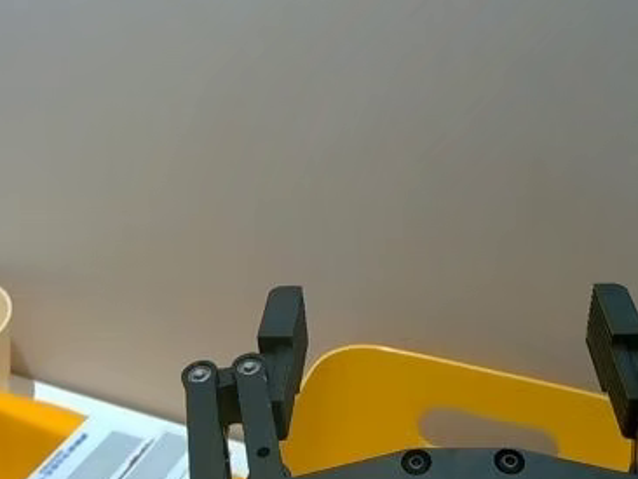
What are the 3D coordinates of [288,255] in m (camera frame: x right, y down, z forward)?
(-0.017, 0.009, 0.413)

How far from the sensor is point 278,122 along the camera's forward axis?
378mm

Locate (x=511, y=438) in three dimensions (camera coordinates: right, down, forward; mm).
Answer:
(114, 117, 405)

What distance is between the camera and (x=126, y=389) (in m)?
0.508

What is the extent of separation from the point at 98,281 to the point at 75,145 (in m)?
0.093

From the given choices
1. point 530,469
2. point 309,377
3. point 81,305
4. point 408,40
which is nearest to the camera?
point 530,469

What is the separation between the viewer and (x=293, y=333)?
0.161 metres

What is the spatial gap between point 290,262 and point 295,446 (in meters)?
0.103

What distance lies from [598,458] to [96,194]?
13.20 inches

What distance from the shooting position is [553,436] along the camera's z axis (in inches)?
14.96

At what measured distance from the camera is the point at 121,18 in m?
0.384

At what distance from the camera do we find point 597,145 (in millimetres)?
322

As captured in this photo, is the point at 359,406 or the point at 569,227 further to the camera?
the point at 359,406

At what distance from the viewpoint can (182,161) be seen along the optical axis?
41.1cm

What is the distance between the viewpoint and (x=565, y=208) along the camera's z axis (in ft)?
1.122

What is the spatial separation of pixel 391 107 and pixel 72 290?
26.1 centimetres

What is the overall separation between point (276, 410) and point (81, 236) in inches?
13.49

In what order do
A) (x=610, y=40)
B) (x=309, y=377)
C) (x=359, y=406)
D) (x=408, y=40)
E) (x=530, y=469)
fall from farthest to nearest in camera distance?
(x=359, y=406), (x=309, y=377), (x=408, y=40), (x=610, y=40), (x=530, y=469)

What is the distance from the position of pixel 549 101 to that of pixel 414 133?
0.236ft

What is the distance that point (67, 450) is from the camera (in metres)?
0.335

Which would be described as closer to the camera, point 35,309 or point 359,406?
point 359,406

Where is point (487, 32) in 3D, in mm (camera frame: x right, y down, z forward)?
(81, -100, 317)

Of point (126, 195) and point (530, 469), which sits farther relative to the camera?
point (126, 195)
